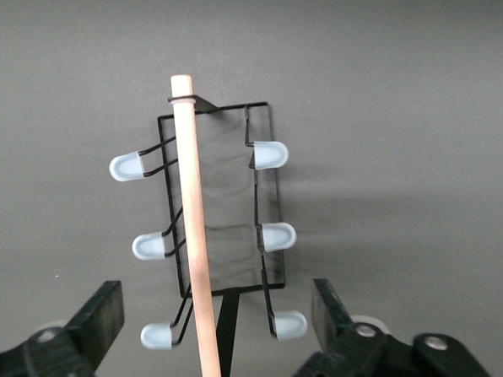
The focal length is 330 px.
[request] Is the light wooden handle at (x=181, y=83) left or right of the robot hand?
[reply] Left.
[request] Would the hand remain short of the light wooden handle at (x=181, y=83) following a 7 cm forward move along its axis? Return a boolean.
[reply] False
